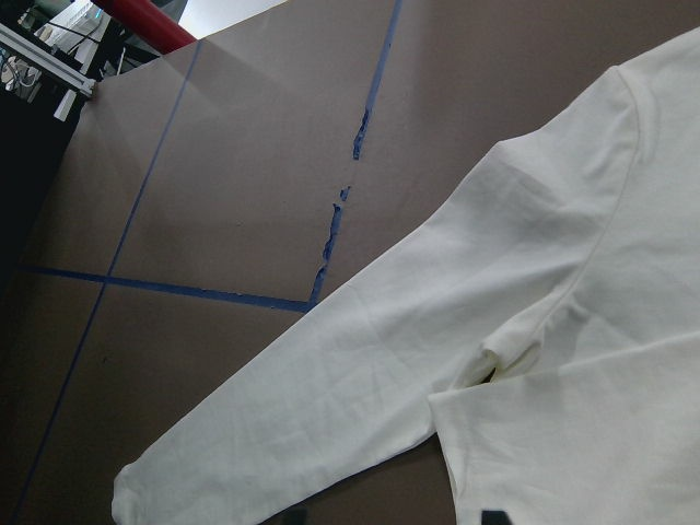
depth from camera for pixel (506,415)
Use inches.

11.8

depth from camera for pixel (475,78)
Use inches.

16.3

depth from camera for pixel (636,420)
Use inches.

10.2

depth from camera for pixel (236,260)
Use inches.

20.8

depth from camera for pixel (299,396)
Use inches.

16.0

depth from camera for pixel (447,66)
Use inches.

17.3

